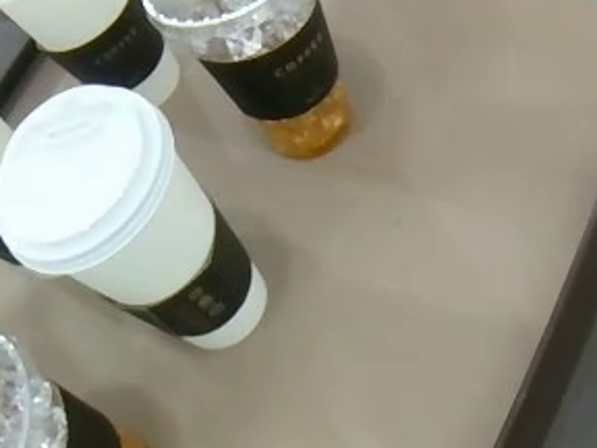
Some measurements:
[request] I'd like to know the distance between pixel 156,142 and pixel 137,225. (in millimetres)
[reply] 36 millimetres.
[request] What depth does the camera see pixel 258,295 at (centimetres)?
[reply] 43.2 centimetres.
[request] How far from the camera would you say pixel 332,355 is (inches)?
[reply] 16.3 inches.
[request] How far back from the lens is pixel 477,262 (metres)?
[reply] 0.411 metres.
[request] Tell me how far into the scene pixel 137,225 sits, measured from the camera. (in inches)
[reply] 11.9 inches.
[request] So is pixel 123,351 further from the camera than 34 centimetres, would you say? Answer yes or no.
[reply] Yes.
